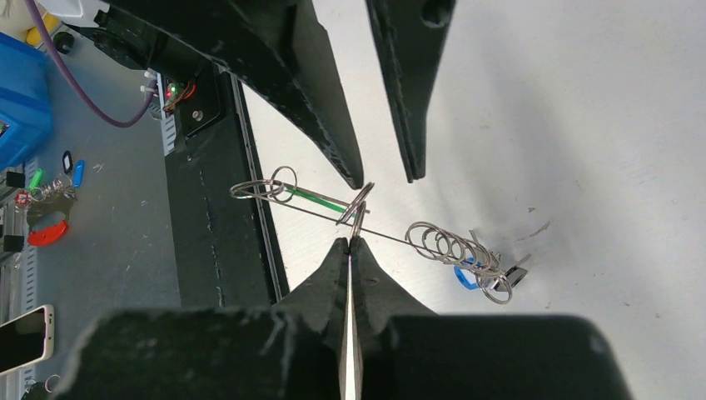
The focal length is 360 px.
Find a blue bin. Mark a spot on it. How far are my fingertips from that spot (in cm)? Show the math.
Where the fingertips would meet: at (350, 246), depth ≈ 14.9 cm
Blue bin: at (25, 110), depth ≈ 61.7 cm
Forward = object depth − fingertip depth = 61.7 − 14.9 = 46.8 cm
Right of the fingertips ≈ -56.7 cm
Down from the fingertips ≈ -17.8 cm
Distance = √(forward² + right² + down²) = √(46.8² + (-56.7)² + (-17.8)²) = 75.6 cm
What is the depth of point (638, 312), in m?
0.23
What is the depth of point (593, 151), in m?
0.26
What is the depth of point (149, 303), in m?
0.45
